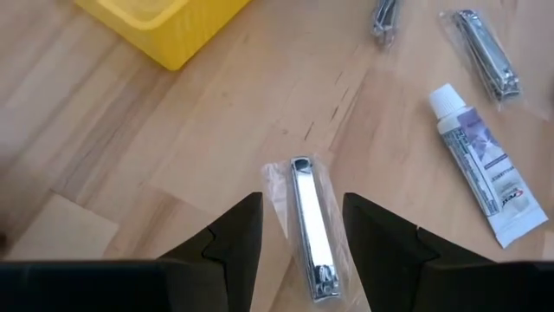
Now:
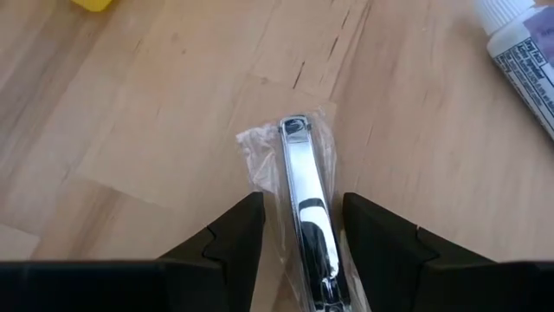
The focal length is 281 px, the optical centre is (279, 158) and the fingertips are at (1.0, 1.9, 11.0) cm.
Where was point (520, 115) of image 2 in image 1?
[455, 175]
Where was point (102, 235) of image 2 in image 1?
[165, 226]
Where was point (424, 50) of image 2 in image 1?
[396, 122]
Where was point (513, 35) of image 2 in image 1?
[451, 123]
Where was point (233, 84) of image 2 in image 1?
[263, 132]
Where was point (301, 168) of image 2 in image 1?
[305, 192]
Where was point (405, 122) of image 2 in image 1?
[379, 171]
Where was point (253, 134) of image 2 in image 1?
[272, 167]
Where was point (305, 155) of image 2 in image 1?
[309, 187]
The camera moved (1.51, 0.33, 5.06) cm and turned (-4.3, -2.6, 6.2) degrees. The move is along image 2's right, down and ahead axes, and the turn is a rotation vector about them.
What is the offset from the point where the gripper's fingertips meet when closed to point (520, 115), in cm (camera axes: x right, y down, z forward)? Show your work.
Match in image 1: (455, 175)
Lens distortion: small
With the camera's turn undone = (455, 175) rotated by (4.3, 2.6, -6.2) degrees = (473, 134)
Shift in x = 473 - 520 = -47 px
Pixels from centre = 473 - 279 = 194 px
Depth = (focal length · move right - pixels from centre · move ahead) / shift = (281 · 1.51 - 194 · 5.06) / (-47) = (424.31 - 981.64) / (-47) = -557.33 / (-47) = 11.9 cm
Right of the camera ≈ 10.4 cm
Down from the camera ≈ -1.8 cm
From the fingertips = (right, down, depth) - fingertips = (10.4, -1.8, 11.9) - (1.0, 1.9, 11.0) = (9.4, -3.7, 0.9) cm
Between the fingers? no
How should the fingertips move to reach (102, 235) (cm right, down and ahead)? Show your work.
Match in image 1: (165, 226)
Lens distortion: small
With the camera's turn undone = (165, 226) rotated by (4.3, 2.6, -6.2) degrees = (188, 214)
Shift in x = 188 - 102 = 86 px
Pixels from centre = 188 - 279 = -91 px
Depth = (focal length · move right - pixels from centre · move ahead) / shift = (281 · 1.51 - (-91) · 5.06) / 86 = (424.31 - (-460.46)) / 86 = 884.77 / 86 = 10.3 cm
Right of the camera = (x - centre x) · depth / focal length = (102 - 279) · 10.3 / 281 = -6.5 cm
Down from the camera = (y - centre y) · depth / focal length = (235 - 158) · 10.3 / 281 = 2.8 cm
From the fingertips = (right, down, depth) - fingertips = (-6.5, 2.8, 10.3) - (1.0, 1.9, 11.0) = (-7.5, 0.9, -0.7) cm
Between the fingers? no
